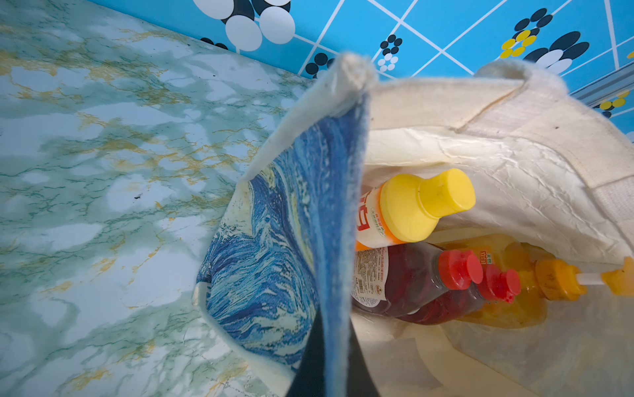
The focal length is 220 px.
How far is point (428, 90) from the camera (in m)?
0.082
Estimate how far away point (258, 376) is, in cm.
25.5
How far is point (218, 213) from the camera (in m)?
0.287
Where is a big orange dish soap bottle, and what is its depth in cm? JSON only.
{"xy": [401, 208], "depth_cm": 17.7}
